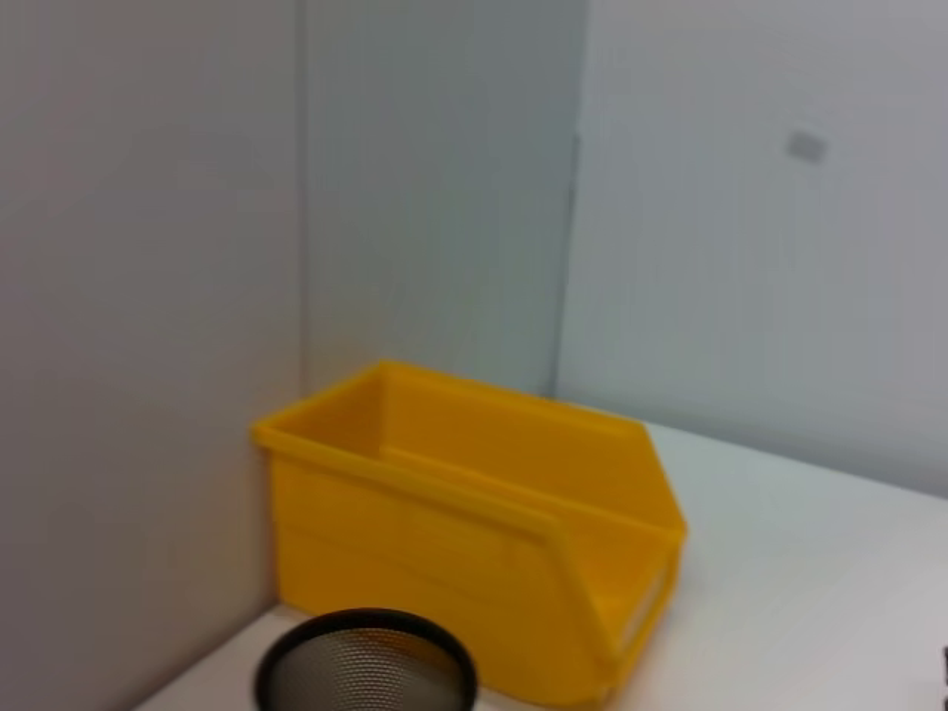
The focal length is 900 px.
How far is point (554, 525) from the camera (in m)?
0.421
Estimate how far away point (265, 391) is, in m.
0.503
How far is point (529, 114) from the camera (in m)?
0.736
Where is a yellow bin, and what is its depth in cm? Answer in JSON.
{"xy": [514, 519], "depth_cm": 43.0}
